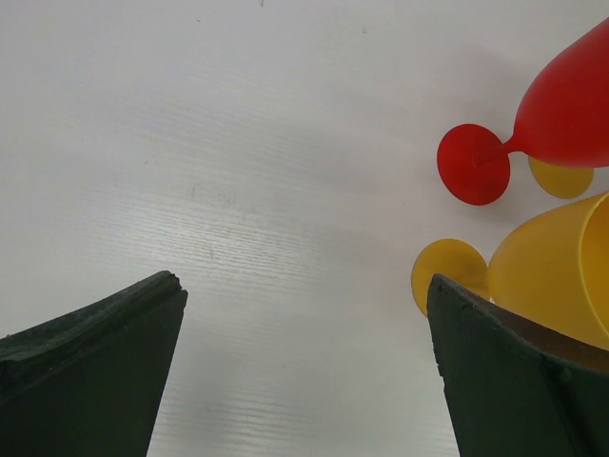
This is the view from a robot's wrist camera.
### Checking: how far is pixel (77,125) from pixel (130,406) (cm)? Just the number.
25.3

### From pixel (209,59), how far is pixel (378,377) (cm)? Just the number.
28.2

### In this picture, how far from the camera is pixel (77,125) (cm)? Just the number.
29.9

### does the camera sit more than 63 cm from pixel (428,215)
no

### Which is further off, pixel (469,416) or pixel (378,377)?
pixel (378,377)

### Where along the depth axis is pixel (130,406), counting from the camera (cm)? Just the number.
11.0

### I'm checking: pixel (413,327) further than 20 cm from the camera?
yes

